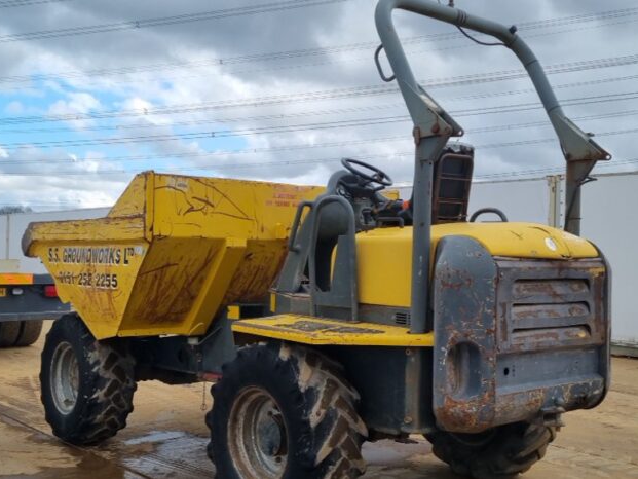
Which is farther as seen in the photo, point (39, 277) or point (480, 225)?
point (39, 277)

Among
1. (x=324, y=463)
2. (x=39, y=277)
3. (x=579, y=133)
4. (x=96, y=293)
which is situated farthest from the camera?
(x=39, y=277)

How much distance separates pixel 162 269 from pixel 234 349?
76cm

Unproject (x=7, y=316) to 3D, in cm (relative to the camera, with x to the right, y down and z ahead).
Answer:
(-453, 111, 1126)

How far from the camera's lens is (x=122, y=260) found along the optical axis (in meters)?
5.49

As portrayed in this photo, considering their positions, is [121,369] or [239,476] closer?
[239,476]

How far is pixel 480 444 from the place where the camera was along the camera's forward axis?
5.24 meters

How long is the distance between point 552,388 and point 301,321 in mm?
1440

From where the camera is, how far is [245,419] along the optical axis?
4.62 m

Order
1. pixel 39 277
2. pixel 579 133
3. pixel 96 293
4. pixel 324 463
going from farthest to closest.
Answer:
1. pixel 39 277
2. pixel 96 293
3. pixel 579 133
4. pixel 324 463

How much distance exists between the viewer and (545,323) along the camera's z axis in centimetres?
415

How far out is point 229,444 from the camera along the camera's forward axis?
4607 millimetres

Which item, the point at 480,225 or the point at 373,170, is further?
the point at 373,170

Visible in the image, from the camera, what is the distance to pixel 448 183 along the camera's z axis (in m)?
4.78

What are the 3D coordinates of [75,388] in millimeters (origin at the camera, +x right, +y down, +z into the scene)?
(-2027, 1236, 6442)

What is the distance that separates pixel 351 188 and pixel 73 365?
2989 mm

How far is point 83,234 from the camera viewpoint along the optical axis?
19.7ft

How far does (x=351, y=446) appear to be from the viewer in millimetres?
4027

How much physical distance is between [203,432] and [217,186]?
2510mm

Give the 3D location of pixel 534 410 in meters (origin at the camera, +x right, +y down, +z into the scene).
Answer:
(1.14, 0.90, 4.07)

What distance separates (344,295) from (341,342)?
53 centimetres

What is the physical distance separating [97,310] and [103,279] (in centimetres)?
29

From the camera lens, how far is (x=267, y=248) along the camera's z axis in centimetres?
559
